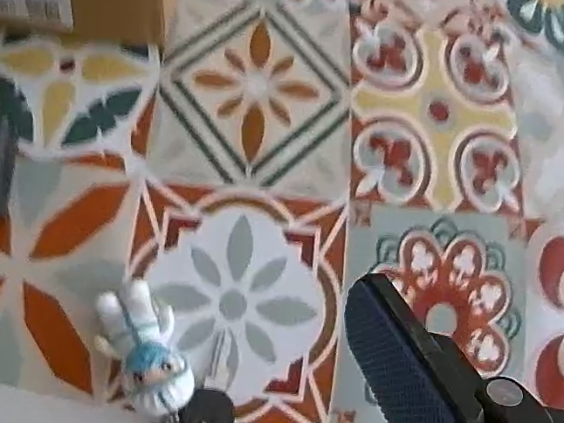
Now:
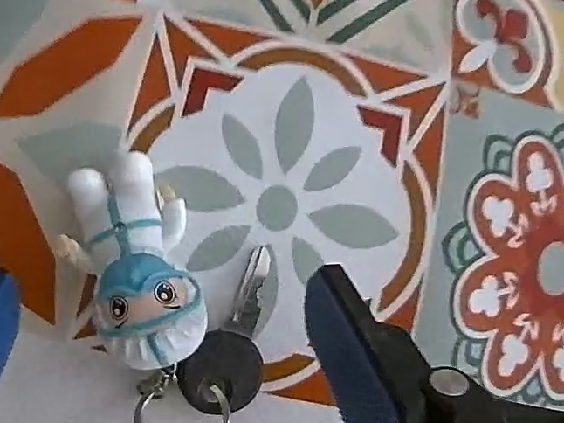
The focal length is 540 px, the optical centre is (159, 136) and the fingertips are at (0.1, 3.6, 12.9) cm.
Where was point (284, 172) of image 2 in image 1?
[235, 281]
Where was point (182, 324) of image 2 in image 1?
[179, 384]
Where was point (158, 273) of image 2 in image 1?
[160, 354]
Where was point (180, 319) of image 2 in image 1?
[177, 381]
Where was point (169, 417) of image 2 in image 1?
out of view
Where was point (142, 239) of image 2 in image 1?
[148, 334]
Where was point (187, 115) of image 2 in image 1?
[167, 249]
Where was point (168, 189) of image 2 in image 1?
[160, 300]
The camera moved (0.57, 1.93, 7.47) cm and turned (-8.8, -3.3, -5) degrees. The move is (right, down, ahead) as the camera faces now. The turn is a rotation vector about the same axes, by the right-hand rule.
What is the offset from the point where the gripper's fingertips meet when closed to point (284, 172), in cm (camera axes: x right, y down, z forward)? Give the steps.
Same point in image 1: (235, 281)
Lens distortion: too large to triangulate
Estimated depth ≈ 14.3 cm
Right of the camera = (x - centre x) × depth / focal length = (284 - 159) × 14.3 / 540 = 3.3 cm
Down from the camera = (y - centre y) × depth / focal length = (172 - 136) × 14.3 / 540 = 1.0 cm
Offset = (right, down, depth) - fingertips = (3.3, 1.0, 14.3) - (0.1, 3.6, 12.9) = (3.2, -2.6, 1.4) cm
Between the fingers? no
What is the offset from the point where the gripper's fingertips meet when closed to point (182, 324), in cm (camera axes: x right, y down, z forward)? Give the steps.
Same point in image 1: (179, 384)
Lens distortion: too large to triangulate
Estimated depth ≈ 11.2 cm
Right of the camera ≈ 0.5 cm
Down from the camera ≈ 4.1 cm
Offset = (right, down, depth) - fingertips = (0.5, 4.1, 11.2) - (0.1, 3.6, 12.9) = (0.4, 0.5, -1.7) cm
Between the fingers? yes
